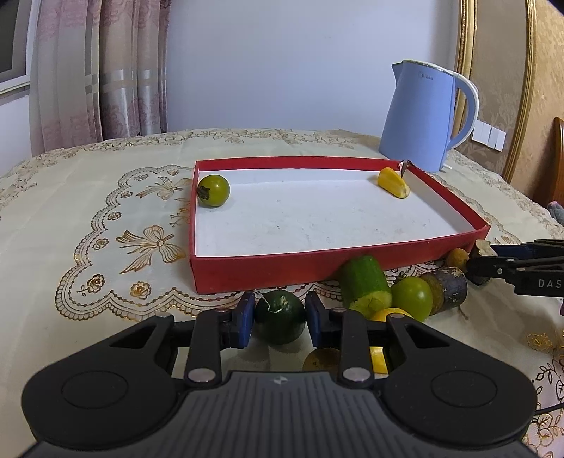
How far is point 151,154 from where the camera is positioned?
0.413 meters

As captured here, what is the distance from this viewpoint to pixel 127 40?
60.2 centimetres

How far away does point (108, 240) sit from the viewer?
220mm

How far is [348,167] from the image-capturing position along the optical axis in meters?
0.366

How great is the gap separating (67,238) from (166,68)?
120.7 centimetres

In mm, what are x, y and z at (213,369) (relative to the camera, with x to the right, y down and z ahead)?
(-18, 36, 63)

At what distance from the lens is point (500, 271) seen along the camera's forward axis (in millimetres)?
167

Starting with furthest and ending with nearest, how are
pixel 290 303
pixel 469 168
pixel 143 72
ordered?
pixel 143 72 → pixel 469 168 → pixel 290 303

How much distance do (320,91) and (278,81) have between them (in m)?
0.199

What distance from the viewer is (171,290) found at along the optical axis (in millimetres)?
181

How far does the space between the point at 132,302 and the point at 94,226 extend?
0.129 m

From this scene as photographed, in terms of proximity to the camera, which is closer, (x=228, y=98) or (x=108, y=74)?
(x=108, y=74)

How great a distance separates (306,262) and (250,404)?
13.6cm

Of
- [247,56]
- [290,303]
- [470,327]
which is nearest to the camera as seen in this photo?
[290,303]

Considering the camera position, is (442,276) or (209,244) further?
(209,244)

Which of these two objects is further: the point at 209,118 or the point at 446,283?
the point at 209,118

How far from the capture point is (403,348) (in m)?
0.068

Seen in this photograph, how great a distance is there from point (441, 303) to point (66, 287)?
29.8cm

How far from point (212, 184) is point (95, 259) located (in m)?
0.140

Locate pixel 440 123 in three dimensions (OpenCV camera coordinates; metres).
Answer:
(0.335, -0.231, 0.443)

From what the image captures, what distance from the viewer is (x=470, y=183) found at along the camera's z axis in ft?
1.583

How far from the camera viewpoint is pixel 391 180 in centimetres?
34.5

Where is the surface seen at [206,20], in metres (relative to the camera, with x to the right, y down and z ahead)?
(-0.347, -0.998, 0.894)
